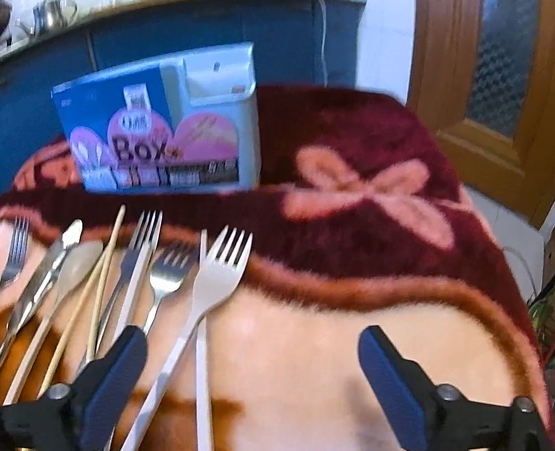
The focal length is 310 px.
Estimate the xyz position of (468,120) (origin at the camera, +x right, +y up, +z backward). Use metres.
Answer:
(0.880, 0.488, -1.142)

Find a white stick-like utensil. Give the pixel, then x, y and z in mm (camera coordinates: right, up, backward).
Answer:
[204, 375], at (-35, -74, -135)

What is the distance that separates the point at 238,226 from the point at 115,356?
149 millimetres

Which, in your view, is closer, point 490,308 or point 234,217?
point 490,308

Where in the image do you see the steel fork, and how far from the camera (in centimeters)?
(9, 265), 19.4 centimeters

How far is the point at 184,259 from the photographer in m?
0.191

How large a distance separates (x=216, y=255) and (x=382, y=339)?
0.122m

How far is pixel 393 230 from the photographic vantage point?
0.216 m

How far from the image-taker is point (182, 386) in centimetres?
13.3

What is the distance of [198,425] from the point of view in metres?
0.114

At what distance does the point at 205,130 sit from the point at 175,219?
0.074 m

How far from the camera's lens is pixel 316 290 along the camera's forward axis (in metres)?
0.179

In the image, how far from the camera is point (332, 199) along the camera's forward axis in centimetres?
24.3

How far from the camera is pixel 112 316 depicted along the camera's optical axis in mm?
164

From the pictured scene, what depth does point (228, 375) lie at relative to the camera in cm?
13.9

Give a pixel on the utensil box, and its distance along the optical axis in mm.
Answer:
(169, 130), 224 mm

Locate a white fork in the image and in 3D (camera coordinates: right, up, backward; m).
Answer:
(216,270), at (-0.037, -0.027, -0.183)

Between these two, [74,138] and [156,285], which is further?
[74,138]

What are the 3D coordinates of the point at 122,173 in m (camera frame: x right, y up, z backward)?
(-0.141, 0.050, -0.252)

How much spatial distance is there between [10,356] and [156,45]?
75.5 cm

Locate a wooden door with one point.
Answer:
[514, 25]

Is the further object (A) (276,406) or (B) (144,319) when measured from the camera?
(B) (144,319)
